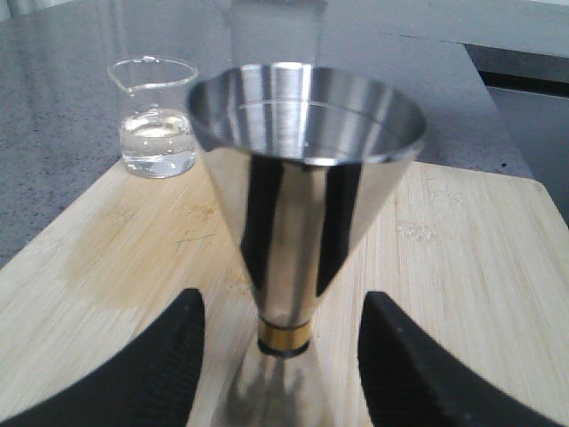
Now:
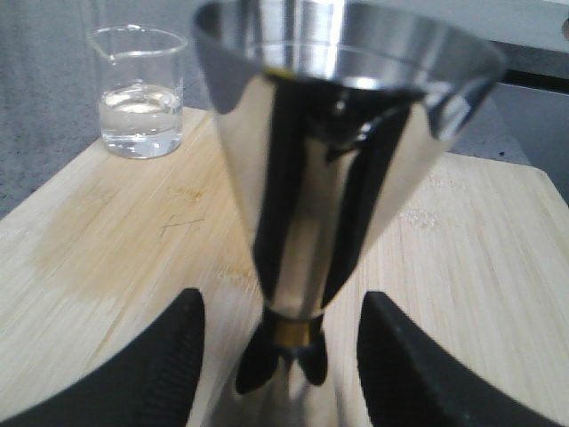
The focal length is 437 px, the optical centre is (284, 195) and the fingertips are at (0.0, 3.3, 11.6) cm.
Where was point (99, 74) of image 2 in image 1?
[119, 101]
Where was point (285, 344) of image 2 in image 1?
[279, 348]
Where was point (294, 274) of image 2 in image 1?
[280, 290]
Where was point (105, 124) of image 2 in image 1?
[125, 146]
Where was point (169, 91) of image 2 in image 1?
[183, 115]
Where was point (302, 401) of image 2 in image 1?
[297, 395]
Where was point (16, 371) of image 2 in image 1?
[52, 371]
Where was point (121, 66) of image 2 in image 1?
[138, 96]
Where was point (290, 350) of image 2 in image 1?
[283, 353]
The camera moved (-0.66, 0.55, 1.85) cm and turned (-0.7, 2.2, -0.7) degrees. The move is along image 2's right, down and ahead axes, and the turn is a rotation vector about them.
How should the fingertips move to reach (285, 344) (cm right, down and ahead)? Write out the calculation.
Same point in image 1: (279, 348)
Lens distortion: small
Corrected for the turn = (279, 348) rotated by (0.7, -2.2, 0.7) degrees = (260, 342)
Shift in x = 260 − 285 = -25 px
Pixels from centre = 260 − 284 = -24 px
Depth = (focal length × move right − pixels from centre × move ahead) / shift = (437 × (-0.66) − (-24) × 1.85) / (-25) = (-288.42 − (-44.4)) / (-25) = -244.02 / (-25) = 9.8 cm
Right of the camera = (x − centre x) × depth / focal length = (285 − 284) × 9.8 / 437 = 0.0 cm
Down from the camera = (y − centre y) × depth / focal length = (344 − 195) × 9.8 / 437 = 3.3 cm
From the fingertips = (right, down, depth) − fingertips = (0.0, 3.3, 9.8) − (0.0, 3.3, 11.6) = (0.0, 0.0, -1.8) cm
Is that point where the fingertips would close? yes
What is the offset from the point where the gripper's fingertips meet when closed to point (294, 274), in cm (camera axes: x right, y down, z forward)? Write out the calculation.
Same point in image 1: (280, 290)
Lens distortion: small
Corrected for the turn = (280, 290) rotated by (0.7, -2.2, 0.7) degrees = (262, 284)
Shift in x = 262 − 294 = -32 px
Pixels from centre = 262 − 284 = -22 px
Depth = (focal length × move right − pixels from centre × move ahead) / shift = (437 × (-0.66) − (-22) × 1.85) / (-32) = (-288.42 − (-40.7)) / (-32) = -247.72 / (-32) = 7.7 cm
Right of the camera = (x − centre x) × depth / focal length = (294 − 284) × 7.7 / 437 = 0.2 cm
Down from the camera = (y − centre y) × depth / focal length = (274 − 195) × 7.7 / 437 = 1.4 cm
From the fingertips = (right, down, depth) − fingertips = (0.2, 1.4, 7.7) − (0.0, 3.3, 11.6) = (0.2, -1.9, -3.9) cm
Is that point where the fingertips would close? no
